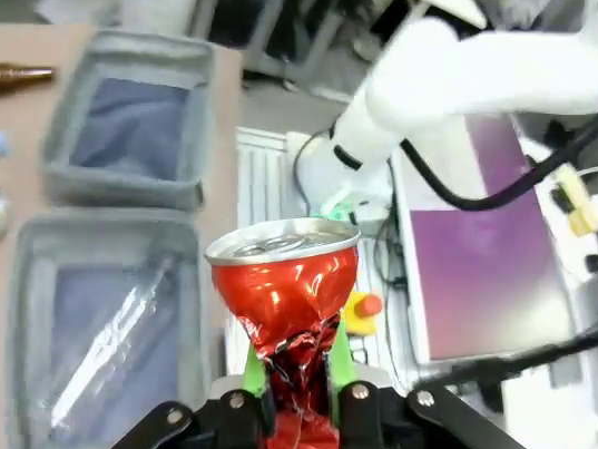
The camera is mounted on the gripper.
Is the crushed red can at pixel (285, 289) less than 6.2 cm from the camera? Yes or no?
No.
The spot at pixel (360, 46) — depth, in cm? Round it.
Approximately 223 cm.
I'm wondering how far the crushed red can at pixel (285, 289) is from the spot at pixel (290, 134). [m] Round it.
Approximately 0.78 m.
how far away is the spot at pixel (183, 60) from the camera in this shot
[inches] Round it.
Approximately 24 in.
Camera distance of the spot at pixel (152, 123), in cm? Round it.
Approximately 60 cm.
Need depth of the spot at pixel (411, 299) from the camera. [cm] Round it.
Approximately 76 cm.
